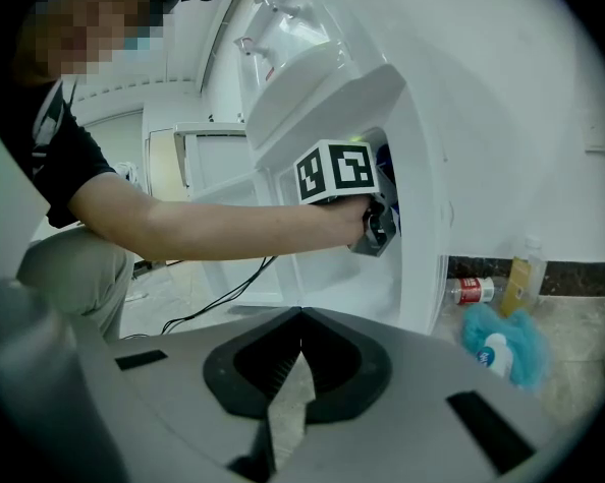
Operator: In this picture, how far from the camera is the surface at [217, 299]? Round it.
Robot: 46 cm
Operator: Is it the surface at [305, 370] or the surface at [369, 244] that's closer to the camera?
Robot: the surface at [369, 244]
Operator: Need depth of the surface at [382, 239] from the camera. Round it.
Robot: 21 cm
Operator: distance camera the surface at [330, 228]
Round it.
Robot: 17 cm
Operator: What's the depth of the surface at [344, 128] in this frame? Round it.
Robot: 16 cm
